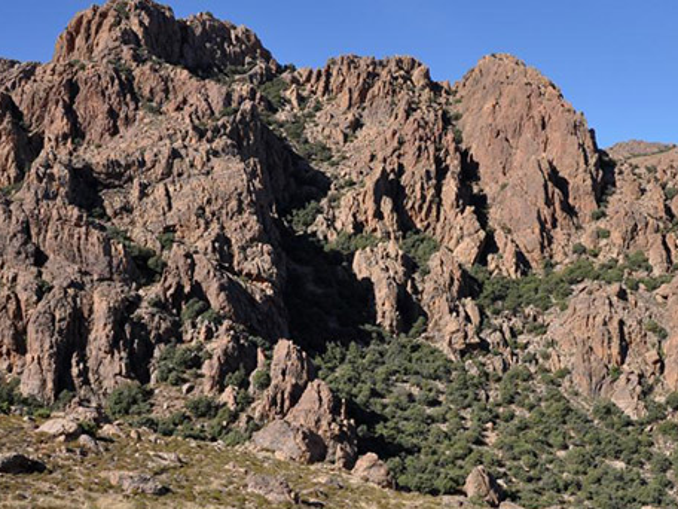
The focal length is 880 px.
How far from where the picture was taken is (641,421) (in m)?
72.3

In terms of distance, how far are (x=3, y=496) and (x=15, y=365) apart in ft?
82.0

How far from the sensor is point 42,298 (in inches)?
2633

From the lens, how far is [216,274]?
7316 centimetres

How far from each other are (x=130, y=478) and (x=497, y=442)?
107ft

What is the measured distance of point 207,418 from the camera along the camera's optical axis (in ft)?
211

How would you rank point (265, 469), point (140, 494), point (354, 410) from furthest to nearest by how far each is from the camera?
point (354, 410) → point (265, 469) → point (140, 494)

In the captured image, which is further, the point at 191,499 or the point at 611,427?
the point at 611,427

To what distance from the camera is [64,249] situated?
7059 cm

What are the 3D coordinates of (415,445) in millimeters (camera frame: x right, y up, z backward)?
(5813, -14485, -66787)

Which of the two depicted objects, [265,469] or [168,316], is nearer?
[265,469]

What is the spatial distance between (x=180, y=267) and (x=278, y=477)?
25424 millimetres

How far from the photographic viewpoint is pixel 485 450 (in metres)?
68.7

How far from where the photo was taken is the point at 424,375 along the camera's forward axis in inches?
3043

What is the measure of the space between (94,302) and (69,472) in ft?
73.8

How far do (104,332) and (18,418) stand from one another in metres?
12.6

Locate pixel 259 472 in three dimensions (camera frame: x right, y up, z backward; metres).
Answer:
(-4.70, -13.08, -54.03)

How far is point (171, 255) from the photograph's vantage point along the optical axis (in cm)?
7405

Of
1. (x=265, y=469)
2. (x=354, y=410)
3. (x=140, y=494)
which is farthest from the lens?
(x=354, y=410)

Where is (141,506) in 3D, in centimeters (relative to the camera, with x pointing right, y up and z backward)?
(-936, -1210, -4389)

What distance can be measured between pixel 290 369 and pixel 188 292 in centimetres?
1207

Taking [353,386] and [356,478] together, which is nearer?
[356,478]

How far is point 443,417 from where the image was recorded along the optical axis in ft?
236
